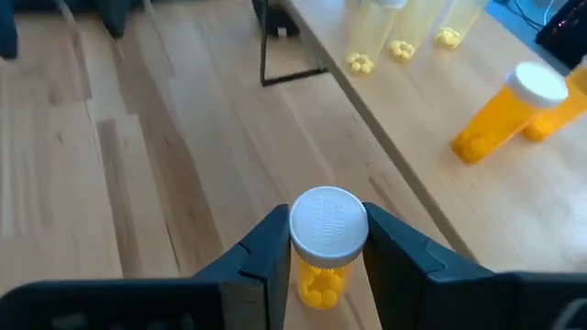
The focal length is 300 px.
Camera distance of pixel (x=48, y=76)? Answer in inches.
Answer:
Approx. 14.3 in.
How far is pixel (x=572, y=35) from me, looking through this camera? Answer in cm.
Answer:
Approx. 209.9 cm.
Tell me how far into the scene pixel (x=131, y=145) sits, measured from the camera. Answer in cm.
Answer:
Approx. 33.0 cm.
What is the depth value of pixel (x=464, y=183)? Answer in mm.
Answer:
Approx. 185 mm.
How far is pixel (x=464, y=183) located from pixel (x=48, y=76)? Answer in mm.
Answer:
Approx. 466 mm.
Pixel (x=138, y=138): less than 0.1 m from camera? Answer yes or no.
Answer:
No.
